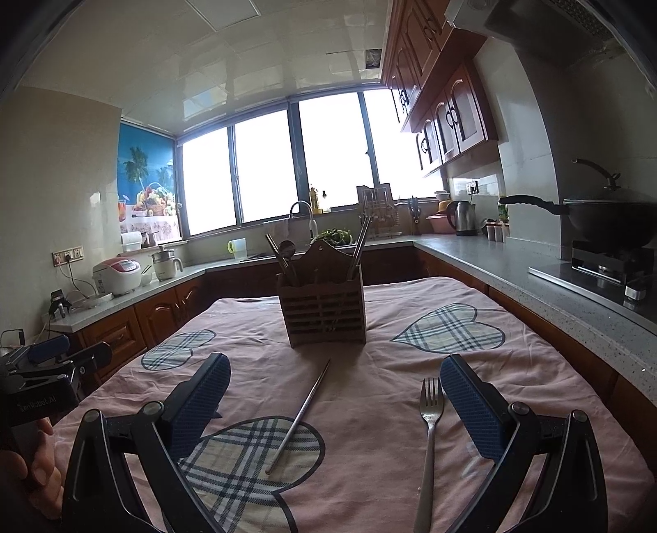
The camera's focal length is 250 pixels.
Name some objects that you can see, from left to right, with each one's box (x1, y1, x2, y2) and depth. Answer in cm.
- brown wooden utensil holder: [278, 266, 366, 347]; 43.3 cm
- metal spoon: [278, 240, 296, 261]; 47.2 cm
- green vegetable: [312, 228, 352, 247]; 173.7 cm
- silver fork: [413, 378, 444, 533]; 24.4 cm
- silver electric kettle: [446, 201, 478, 236]; 141.2 cm

